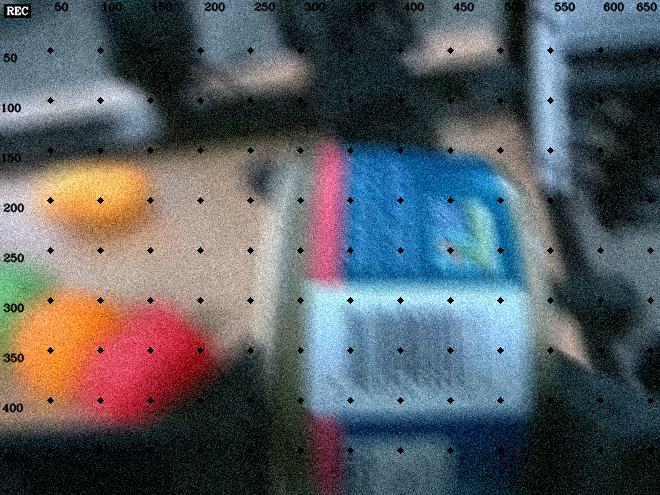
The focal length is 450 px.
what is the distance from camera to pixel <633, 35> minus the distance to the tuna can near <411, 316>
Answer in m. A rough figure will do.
0.37 m.
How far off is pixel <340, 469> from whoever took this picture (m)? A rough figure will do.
0.07 m.
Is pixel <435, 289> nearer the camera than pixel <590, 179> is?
Yes.
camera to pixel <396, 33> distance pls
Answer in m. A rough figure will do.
0.23 m.
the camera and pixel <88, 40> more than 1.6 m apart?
Yes.
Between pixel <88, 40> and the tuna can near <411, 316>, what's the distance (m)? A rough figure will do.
3.60 m.
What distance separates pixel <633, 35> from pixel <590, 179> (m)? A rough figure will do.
0.15 m.
